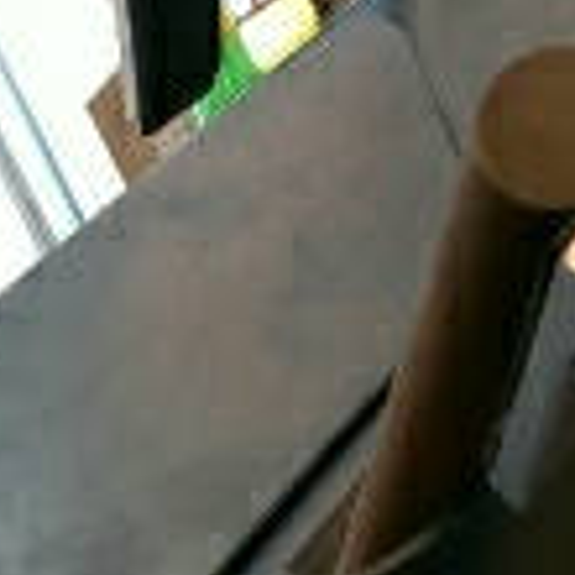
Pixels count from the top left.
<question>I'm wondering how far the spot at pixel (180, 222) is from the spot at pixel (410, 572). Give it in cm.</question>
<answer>37.7cm</answer>
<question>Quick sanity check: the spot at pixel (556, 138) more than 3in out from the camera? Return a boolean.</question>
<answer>true</answer>
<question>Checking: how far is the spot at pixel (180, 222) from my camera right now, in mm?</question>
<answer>511mm</answer>
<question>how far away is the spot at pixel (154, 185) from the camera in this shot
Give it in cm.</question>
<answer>53.0cm</answer>
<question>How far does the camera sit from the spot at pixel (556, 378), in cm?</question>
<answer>12.8cm</answer>
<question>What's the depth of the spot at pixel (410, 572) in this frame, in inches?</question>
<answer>5.9in</answer>
